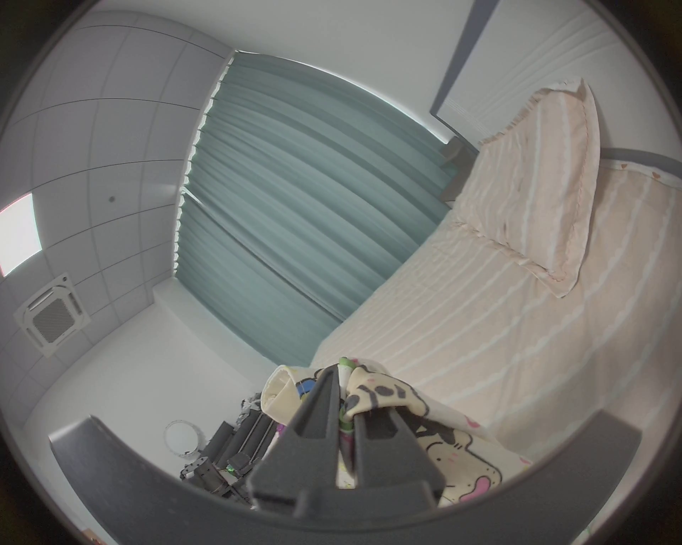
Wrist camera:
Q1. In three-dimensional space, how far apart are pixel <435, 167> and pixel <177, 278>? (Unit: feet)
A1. 12.6 feet

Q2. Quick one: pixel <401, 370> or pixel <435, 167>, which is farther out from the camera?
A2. pixel <435, 167>

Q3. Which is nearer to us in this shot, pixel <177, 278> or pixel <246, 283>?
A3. pixel <246, 283>

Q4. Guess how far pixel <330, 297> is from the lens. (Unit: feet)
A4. 5.9 feet

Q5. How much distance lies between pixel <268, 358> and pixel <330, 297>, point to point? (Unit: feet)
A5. 5.4 feet

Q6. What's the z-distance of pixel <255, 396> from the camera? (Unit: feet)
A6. 7.3 feet

